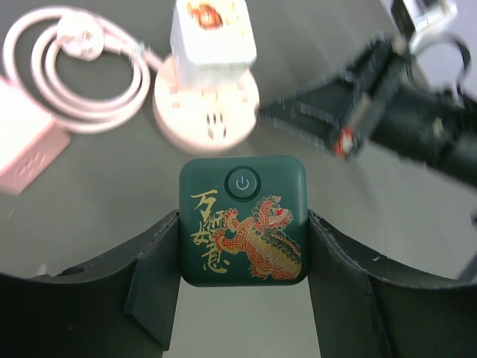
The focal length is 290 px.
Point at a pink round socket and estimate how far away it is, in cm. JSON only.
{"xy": [206, 121], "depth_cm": 26.8}
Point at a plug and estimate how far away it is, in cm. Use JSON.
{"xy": [80, 33], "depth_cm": 24.6}
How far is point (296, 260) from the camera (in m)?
0.120
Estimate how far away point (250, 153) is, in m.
0.310
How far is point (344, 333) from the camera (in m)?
0.085
